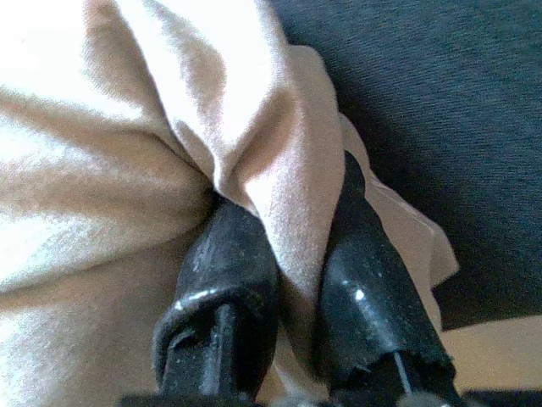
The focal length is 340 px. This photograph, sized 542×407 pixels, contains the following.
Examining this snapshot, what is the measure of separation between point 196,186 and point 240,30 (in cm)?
3.0

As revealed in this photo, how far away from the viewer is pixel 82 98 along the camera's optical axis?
62mm

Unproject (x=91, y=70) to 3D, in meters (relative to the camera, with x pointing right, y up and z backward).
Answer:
(-0.033, 0.024, -0.062)

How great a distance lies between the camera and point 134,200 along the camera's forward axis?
6.3 cm

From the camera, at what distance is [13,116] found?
6.4 cm

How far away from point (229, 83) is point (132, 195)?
2.7cm

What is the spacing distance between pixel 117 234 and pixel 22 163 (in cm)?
2.2

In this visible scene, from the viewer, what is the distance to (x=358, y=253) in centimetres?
5.4

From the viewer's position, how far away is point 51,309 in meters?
0.062

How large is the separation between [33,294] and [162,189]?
0.101 feet

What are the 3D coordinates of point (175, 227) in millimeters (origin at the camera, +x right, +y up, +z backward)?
(-19, -5, -68)

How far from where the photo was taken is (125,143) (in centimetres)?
6.3

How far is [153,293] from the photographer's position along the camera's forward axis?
0.231 ft

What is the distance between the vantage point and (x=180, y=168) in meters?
0.065

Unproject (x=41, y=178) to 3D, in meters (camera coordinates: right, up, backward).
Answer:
(-0.042, 0.004, -0.062)

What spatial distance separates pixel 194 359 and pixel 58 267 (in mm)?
30

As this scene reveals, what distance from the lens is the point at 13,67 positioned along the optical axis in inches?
2.60
